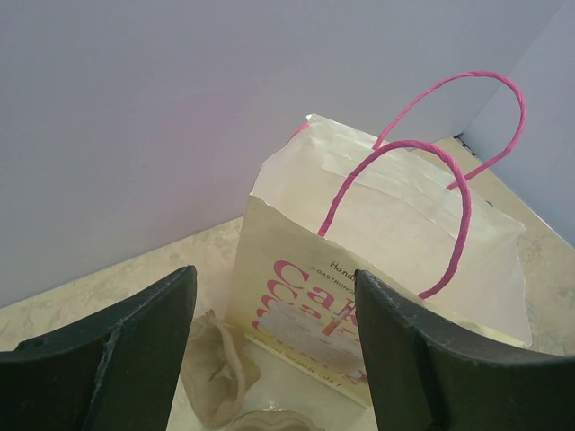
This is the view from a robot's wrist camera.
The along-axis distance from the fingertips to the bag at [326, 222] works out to 7.3 cm.
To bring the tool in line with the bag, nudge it right.
